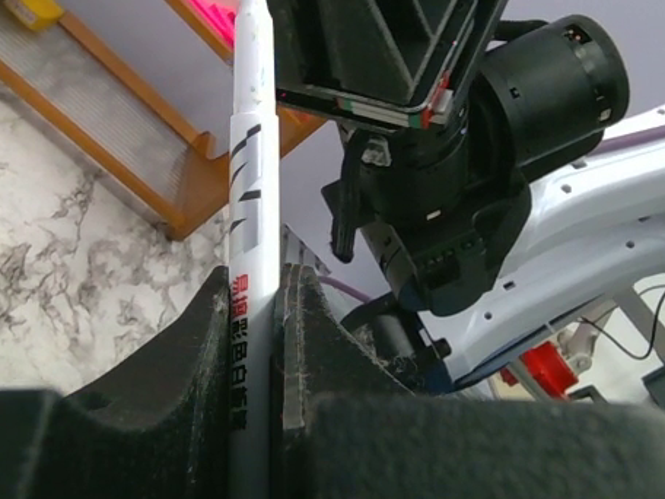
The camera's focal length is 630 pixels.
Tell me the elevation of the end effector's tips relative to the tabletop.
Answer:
209 millimeters
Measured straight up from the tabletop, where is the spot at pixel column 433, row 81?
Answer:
266 millimeters
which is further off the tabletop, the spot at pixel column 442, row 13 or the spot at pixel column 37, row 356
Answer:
the spot at pixel column 442, row 13
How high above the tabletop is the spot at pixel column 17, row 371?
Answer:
0 millimeters
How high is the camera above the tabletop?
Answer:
270 millimeters
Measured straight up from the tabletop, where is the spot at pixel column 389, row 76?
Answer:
258 millimeters
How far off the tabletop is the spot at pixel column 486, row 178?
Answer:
255 millimeters
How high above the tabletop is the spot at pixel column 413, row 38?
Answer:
269 millimeters
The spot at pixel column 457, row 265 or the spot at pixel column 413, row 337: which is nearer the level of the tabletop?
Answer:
the spot at pixel column 413, row 337
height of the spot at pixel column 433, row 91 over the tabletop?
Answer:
264 millimeters
